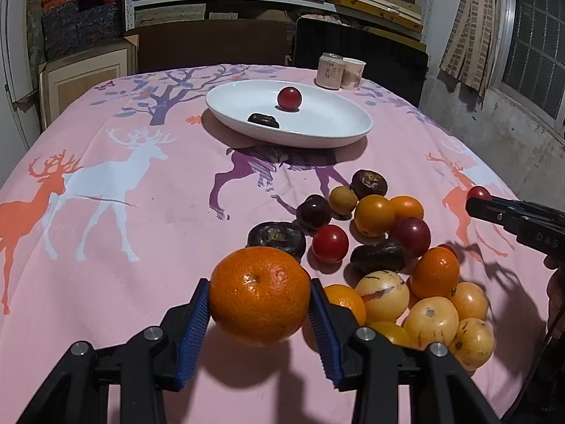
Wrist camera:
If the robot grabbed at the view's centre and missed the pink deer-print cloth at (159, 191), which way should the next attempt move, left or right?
Left
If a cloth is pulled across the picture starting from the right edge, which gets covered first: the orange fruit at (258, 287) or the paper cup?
The paper cup
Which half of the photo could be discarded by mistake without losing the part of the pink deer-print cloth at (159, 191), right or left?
Right
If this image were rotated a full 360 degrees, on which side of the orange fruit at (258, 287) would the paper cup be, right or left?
Right
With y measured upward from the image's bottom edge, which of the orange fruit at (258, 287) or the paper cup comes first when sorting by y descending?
The paper cup
